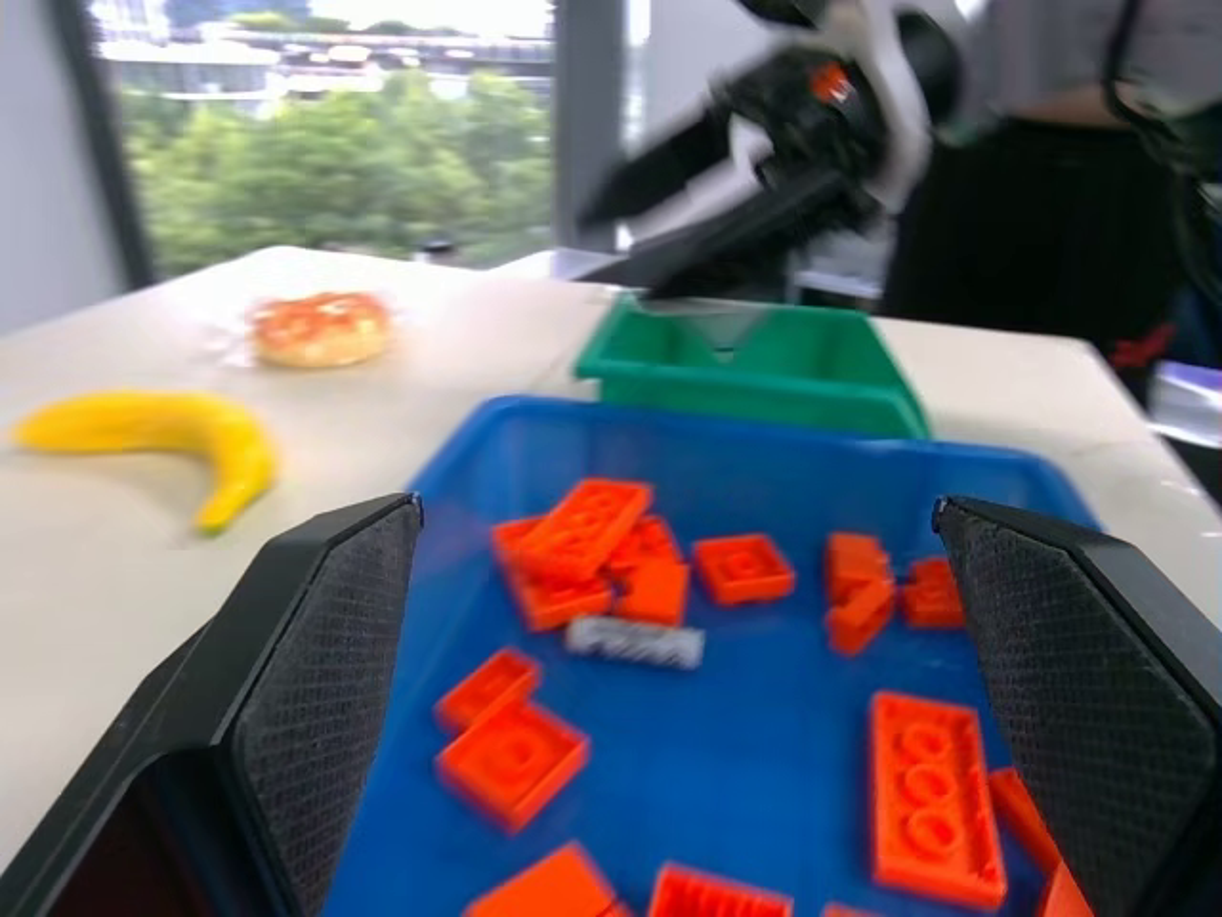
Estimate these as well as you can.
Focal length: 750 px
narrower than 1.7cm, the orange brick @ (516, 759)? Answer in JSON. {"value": false}
